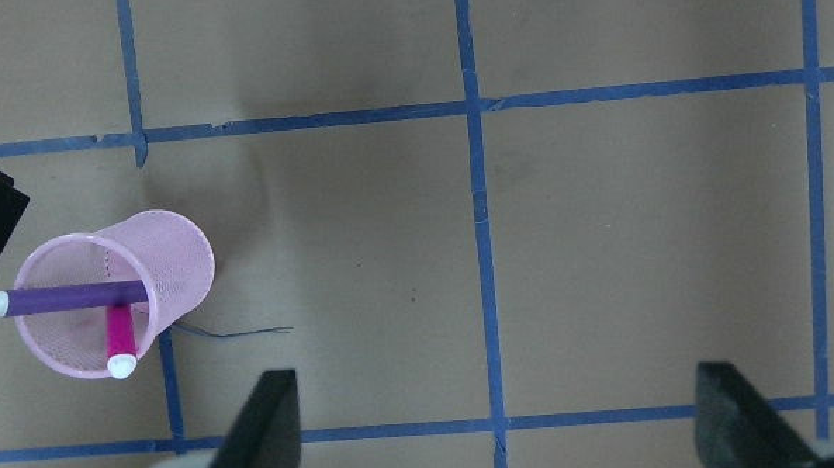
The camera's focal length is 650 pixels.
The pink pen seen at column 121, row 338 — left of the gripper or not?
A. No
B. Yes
B
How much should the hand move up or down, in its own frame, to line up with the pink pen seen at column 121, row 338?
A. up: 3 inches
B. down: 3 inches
B
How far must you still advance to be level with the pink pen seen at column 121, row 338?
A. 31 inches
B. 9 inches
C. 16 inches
B
